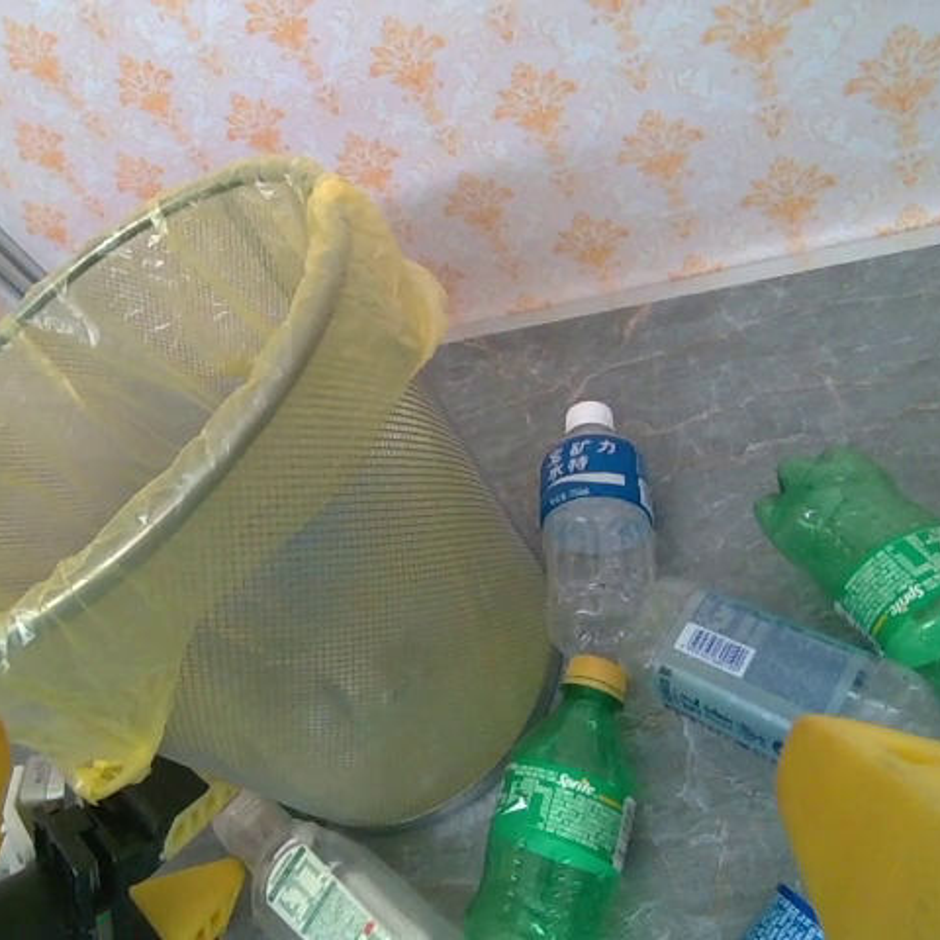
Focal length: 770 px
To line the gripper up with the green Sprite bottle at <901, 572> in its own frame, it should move 21.4 cm to the right and 10.9 cm down.
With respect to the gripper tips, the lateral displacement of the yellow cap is 10.4 cm to the right.
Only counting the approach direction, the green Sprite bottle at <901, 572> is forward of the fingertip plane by 20.0 cm.
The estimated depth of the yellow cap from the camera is 38.3 cm.
